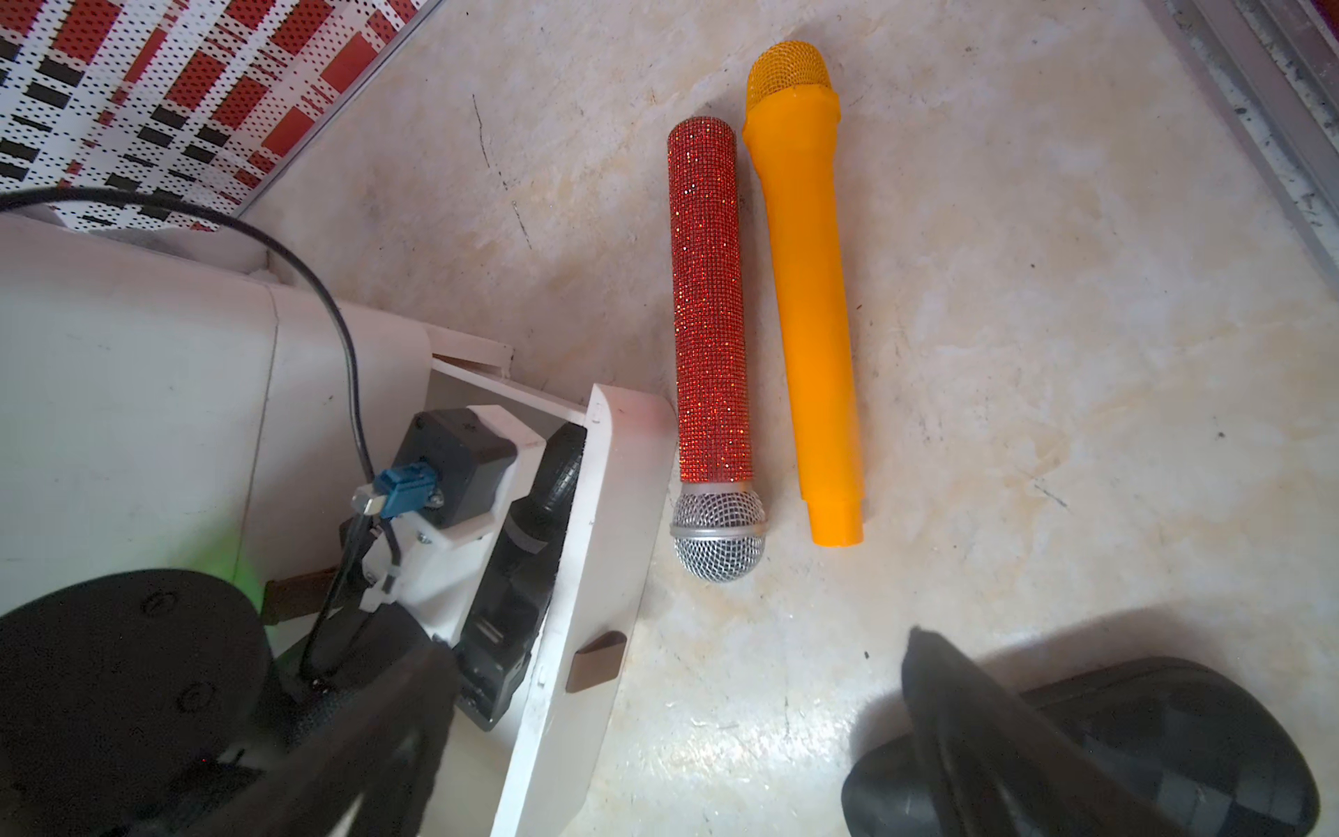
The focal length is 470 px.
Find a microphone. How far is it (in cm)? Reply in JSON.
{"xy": [718, 527], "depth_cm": 22.8}
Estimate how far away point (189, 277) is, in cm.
18.4
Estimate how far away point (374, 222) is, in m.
0.434
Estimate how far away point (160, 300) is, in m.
0.173
